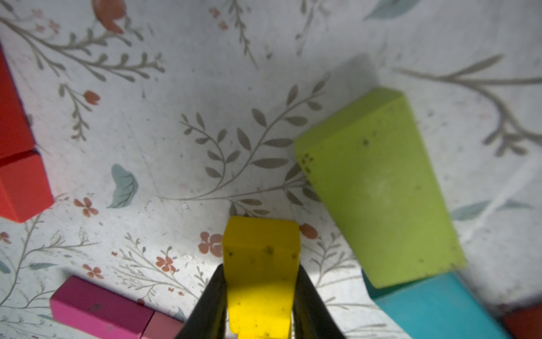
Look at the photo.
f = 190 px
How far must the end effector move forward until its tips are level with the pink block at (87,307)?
6 mm
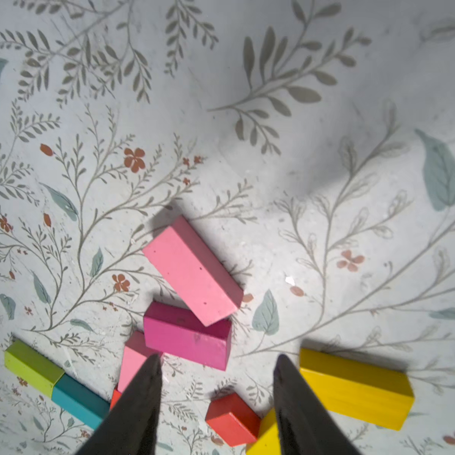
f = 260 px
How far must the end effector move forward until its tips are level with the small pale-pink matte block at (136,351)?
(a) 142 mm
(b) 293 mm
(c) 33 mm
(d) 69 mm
(d) 69 mm
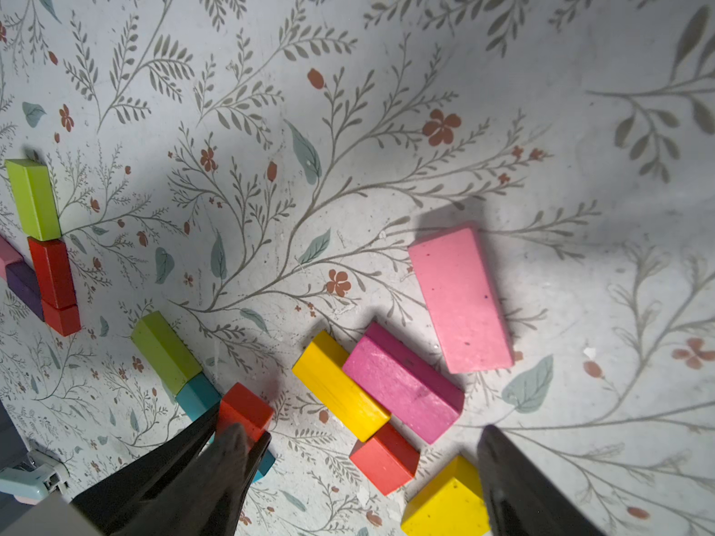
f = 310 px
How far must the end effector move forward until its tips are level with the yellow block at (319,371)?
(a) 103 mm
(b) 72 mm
(b) 72 mm
